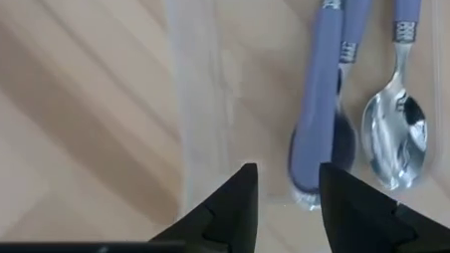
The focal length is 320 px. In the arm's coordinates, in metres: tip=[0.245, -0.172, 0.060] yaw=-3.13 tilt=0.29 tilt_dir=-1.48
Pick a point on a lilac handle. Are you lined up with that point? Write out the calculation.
Lilac handle: at (312, 142)
Going straight down, the gripper lands at: (285, 144)
Offset right in the image: about 0.014 m
Offset up in the image: about 0.002 m
Image right, in the arm's axes = (cos(yaw), sin(yaw)) = (cos(-3.13), sin(-3.13)) = (-1.000, -0.012)
Image up, in the arm's axes = (-sin(yaw), cos(yaw)) = (0.012, -1.000)
Move = offset right * image right + offset up * image up = 0.014 * (-1.000, -0.012) + 0.002 * (0.012, -1.000) = (-0.014, -0.002) m
New position = tip + move = (0.245, -0.172) + (-0.014, -0.002) = (0.231, -0.174) m
Distance to move = sqrt((-0.014)^2 + (-0.002)^2) = 0.014 m
Lined up (within 0.02 m)? 0.014 < 0.02, so yes
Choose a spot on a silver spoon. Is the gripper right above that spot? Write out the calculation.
Silver spoon: at (394, 121)
Going straight down, the gripper lands at: (285, 144)
Offset right in the image: about 0.060 m
Offset up in the image: about 0.013 m
Image right, in the arm's axes = (cos(yaw), sin(yaw)) = (cos(-3.13), sin(-3.13)) = (-1.000, -0.012)
Image up, in the arm's axes = (-sin(yaw), cos(yaw)) = (0.012, -1.000)
Move = offset right * image right + offset up * image up = 0.060 * (-1.000, -0.012) + 0.013 * (0.012, -1.000) = (-0.060, -0.014) m
New position = tip + move = (0.245, -0.172) + (-0.060, -0.014) = (0.185, -0.186) m
Distance to move = sqrt((-0.060)^2 + (-0.014)^2) = 0.062 m
Lined up (within 0.02 m)? 0.062 >= 0.02, so no
